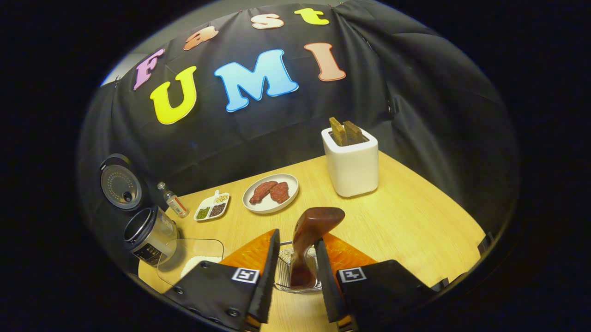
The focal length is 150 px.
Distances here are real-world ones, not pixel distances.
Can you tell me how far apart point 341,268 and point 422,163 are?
752 millimetres

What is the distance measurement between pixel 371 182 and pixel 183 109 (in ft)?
2.805

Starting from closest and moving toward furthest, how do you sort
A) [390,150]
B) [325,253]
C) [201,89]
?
1. [325,253]
2. [201,89]
3. [390,150]

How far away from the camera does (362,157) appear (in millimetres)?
304

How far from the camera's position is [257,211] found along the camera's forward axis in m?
0.417

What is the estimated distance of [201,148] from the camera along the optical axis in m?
0.625

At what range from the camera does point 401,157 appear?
0.666 meters

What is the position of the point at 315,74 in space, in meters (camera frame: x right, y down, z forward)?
(0.093, -0.512, 0.574)

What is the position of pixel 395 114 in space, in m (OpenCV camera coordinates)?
(0.548, -0.337, 0.626)

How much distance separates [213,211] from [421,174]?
955 millimetres

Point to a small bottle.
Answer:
(173, 200)

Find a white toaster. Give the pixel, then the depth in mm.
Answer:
(351, 166), 319 mm

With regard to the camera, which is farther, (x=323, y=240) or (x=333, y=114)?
(x=333, y=114)

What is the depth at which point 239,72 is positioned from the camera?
1.684 feet

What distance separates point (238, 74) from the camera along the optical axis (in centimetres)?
51.7

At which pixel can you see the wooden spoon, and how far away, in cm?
[310,233], 10.8 cm

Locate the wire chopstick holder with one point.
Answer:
(285, 276)

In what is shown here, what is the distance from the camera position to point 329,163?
1.384ft

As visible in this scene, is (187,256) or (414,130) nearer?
(187,256)

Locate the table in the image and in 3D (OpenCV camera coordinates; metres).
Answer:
(415,221), at (0.274, 0.137, 0.233)

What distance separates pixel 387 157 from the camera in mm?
497

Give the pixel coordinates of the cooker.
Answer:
[150, 235]

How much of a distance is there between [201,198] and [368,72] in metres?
1.147
